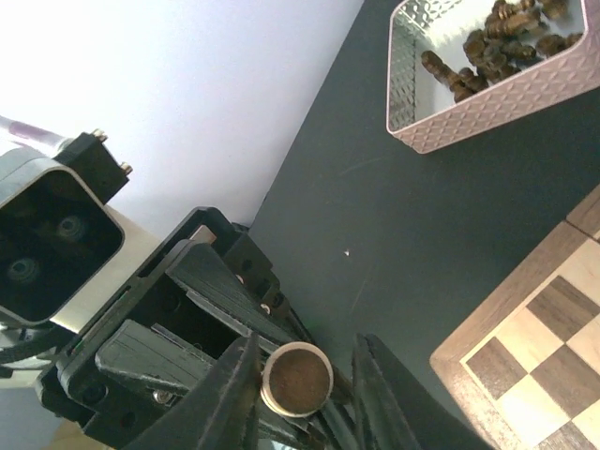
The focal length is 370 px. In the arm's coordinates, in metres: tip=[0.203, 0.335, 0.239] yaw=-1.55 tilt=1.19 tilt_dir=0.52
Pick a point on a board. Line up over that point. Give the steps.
Board: at (539, 366)
Where the gripper would land: (306, 353)
Gap right in the image ≈ -0.020 m (measured parallel to the ground, though from here the point appears right of the landing spot)
Gap up in the image ≈ 0.016 m (measured parallel to the ground, though from here the point appears below the landing spot)
Image right, in the arm's axes = (cos(yaw), sin(yaw)) = (cos(-1.55), sin(-1.55)) = (0.021, -1.000)
Image up, in the arm's axes = (-sin(yaw), cos(yaw)) = (1.000, 0.021)
Move = gap right × image right + gap up × image up = -0.020 × (0.021, -1.000) + 0.016 × (1.000, 0.021) = (0.016, 0.020) m
New position = tip + move = (0.203, 0.335) + (0.016, 0.020) = (0.219, 0.355) m
Distance to move = √(0.016² + 0.020²) = 0.026 m
Lined up to begin with (within 0.02 m)? 0.026 ≥ 0.02, so no
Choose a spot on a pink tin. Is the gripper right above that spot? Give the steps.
Pink tin: at (487, 108)
Where the gripper would land: (306, 353)
Gap right in the image ≈ 0.002 m
Gap up in the image ≈ 0.219 m
Image right, in the arm's axes = (cos(yaw), sin(yaw)) = (cos(-1.55), sin(-1.55)) = (0.021, -1.000)
Image up, in the arm's axes = (-sin(yaw), cos(yaw)) = (1.000, 0.021)
Move = gap right × image right + gap up × image up = 0.002 × (0.021, -1.000) + 0.219 × (1.000, 0.021) = (0.219, 0.003) m
New position = tip + move = (0.203, 0.335) + (0.219, 0.003) = (0.422, 0.338) m
Distance to move = √(0.219² + 0.003²) = 0.219 m
Lined up (within 0.02 m)? 0.219 ≥ 0.02, so no
